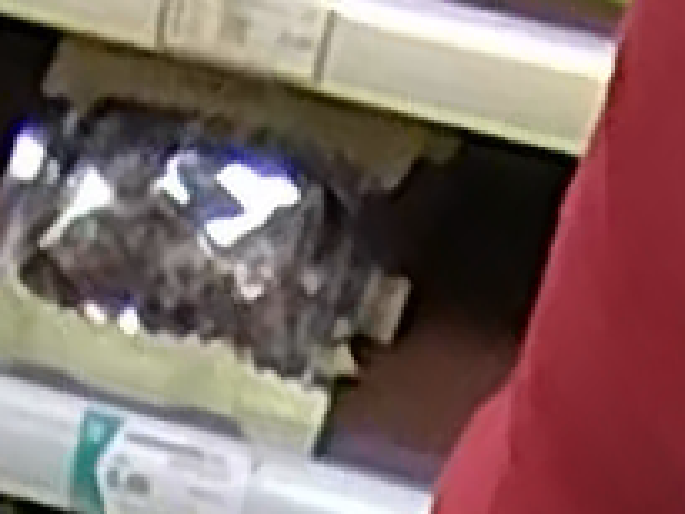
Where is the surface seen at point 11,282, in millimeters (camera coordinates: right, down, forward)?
(-125, 9, 899)

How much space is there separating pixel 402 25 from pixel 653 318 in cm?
50.9

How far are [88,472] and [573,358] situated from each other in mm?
547

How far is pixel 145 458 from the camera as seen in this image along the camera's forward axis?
87.8cm

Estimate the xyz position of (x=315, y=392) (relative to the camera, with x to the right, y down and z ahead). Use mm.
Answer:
(-10, 50, 865)

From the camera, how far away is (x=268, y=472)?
872mm

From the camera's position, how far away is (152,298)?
89.6 cm

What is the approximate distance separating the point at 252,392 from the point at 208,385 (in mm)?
20

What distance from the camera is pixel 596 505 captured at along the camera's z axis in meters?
0.357

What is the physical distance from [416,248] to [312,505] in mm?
115

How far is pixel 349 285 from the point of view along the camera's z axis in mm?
902

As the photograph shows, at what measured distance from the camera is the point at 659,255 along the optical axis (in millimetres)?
316

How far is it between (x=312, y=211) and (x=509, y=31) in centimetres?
11.8

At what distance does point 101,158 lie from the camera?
90.3cm

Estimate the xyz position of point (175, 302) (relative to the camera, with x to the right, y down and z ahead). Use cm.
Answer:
(-6.3, 1.7, 89.4)

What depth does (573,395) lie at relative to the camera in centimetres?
35.4

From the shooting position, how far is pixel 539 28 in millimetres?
817

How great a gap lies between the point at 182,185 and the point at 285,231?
0.146 ft
